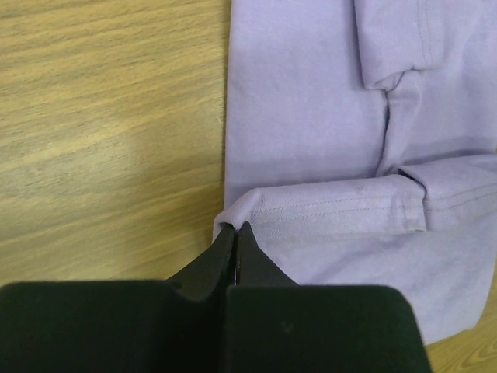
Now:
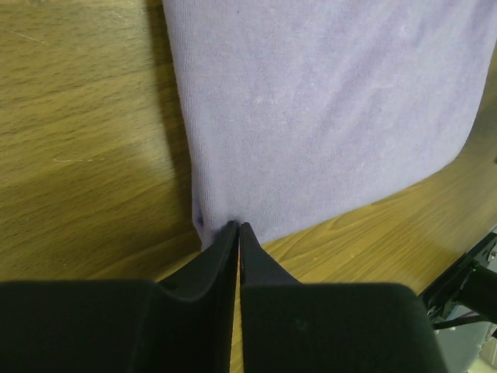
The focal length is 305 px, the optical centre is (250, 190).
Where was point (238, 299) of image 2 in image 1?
on the gripper
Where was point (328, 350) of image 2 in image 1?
on the gripper
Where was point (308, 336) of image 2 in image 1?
on the gripper
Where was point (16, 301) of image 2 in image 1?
on the gripper
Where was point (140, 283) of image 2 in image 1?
on the gripper
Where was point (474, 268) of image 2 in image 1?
out of view
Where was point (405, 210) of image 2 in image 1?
out of view
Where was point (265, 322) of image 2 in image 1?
on the gripper
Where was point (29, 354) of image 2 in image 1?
on the gripper
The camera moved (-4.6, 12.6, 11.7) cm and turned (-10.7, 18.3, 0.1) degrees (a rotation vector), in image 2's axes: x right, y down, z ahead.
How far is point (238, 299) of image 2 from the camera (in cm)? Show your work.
Match in image 1: it moves with the camera, so can't triangulate
Depth ≈ 4.1 cm
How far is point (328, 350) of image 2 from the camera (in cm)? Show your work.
Match in image 1: it moves with the camera, so can't triangulate
Depth ≈ 3.0 cm
